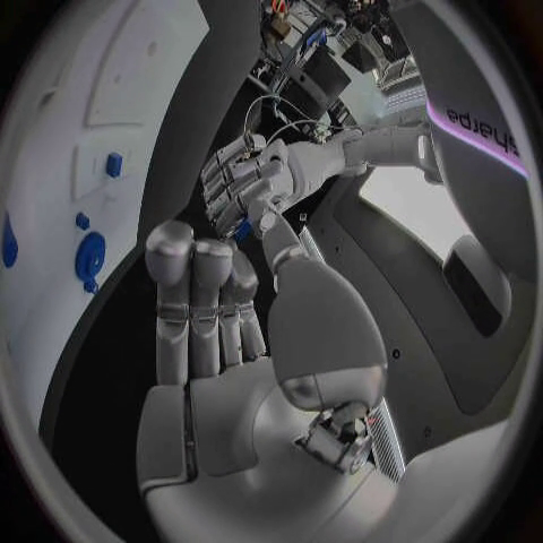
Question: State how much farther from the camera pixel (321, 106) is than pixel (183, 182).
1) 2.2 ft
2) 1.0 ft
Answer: 2)

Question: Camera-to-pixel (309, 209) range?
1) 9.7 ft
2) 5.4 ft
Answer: 1)

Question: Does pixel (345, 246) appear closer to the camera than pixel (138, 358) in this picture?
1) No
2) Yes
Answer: 1)

